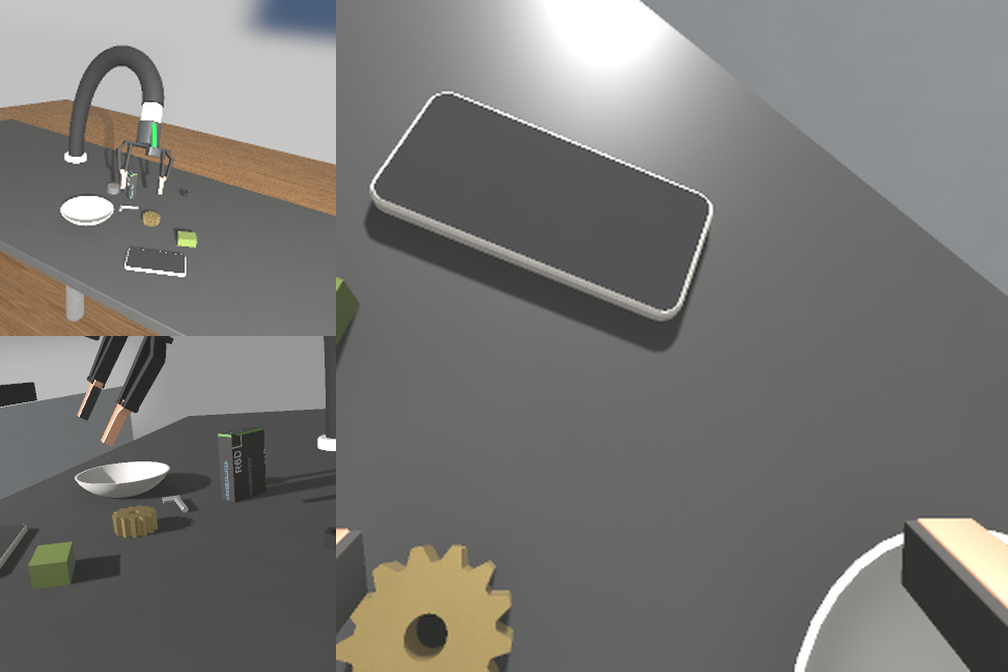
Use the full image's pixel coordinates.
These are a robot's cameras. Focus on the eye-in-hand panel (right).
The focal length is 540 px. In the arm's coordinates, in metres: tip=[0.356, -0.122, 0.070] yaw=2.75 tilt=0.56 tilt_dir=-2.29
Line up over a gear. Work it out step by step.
Gear: pixel (400, 651)
Where the gripper would land: (573, 547)
Error right in the image ≈ -0.052 m
Error up in the image ≈ -0.027 m
Image right, in the arm's axes = (cos(yaw), sin(yaw)) = (cos(2.75), sin(2.75)) = (-0.924, 0.382)
Image up, in the arm's axes = (-sin(yaw), cos(yaw)) = (-0.382, -0.924)
Move = error right × image right + error up × image up = -0.052 × (-0.924, 0.382) + (-0.027) × (-0.382, -0.924) = (0.058, 0.005) m
New position = tip + move = (0.356, -0.122) + (0.058, 0.005) = (0.414, -0.117) m
Length of the move = √(0.058² + 0.005²) = 0.058 m
Already lined up (within 0.02 m)? 0.058 ≥ 0.02, so no
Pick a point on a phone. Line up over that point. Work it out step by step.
Phone: pixel (546, 204)
Where the gripper would land: (573, 547)
Error right in the image ≈ -0.016 m
Error up in the image ≈ 0.142 m
Image right, in the arm's axes = (cos(yaw), sin(yaw)) = (cos(2.75), sin(2.75)) = (-0.924, 0.382)
Image up, in the arm's axes = (-sin(yaw), cos(yaw)) = (-0.382, -0.924)
Move = error right × image right + error up × image up = -0.016 × (-0.924, 0.382) + 0.142 × (-0.382, -0.924) = (-0.039, -0.137) m
New position = tip + move = (0.356, -0.122) + (-0.039, -0.137) = (0.317, -0.259) m
Length of the move = √((-0.039)² + (-0.137)²) = 0.142 m
Already lined up (within 0.02 m)? 0.142 ≥ 0.02, so no
